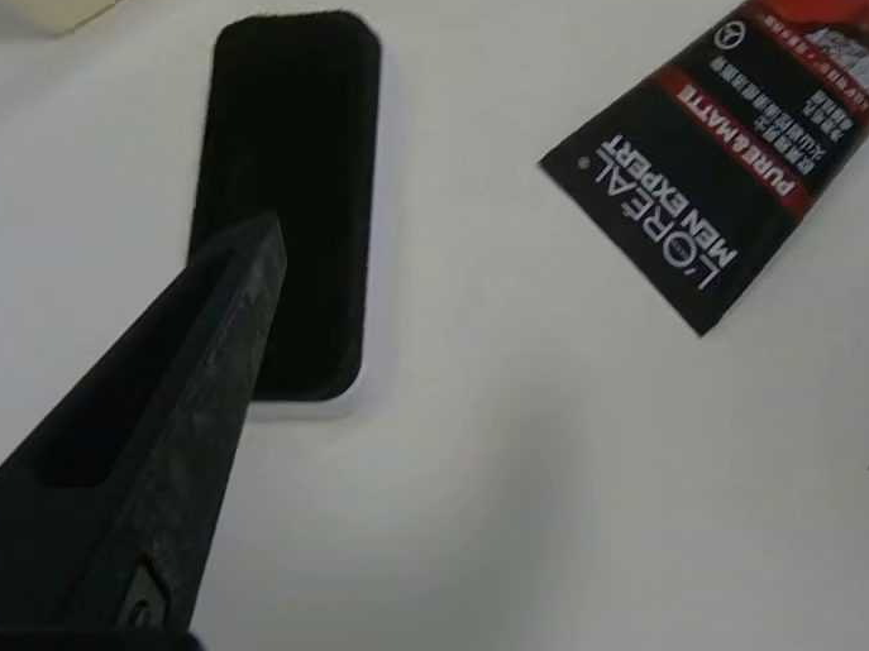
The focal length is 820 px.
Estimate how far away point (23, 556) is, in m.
0.067
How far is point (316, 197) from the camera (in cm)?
24.5
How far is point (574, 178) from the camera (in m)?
0.264
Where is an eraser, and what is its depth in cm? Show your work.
Location: (292, 194)
Edges: (194, 199), (371, 210)
Apparent span = sqrt((371 - 194)**2 + (210 - 199)**2) = 177 px
Physical span ~ 5.6 cm
Distance from the camera = focal length * physical span / apparent span = 820 * 5.6 / 177 = 25.9 cm
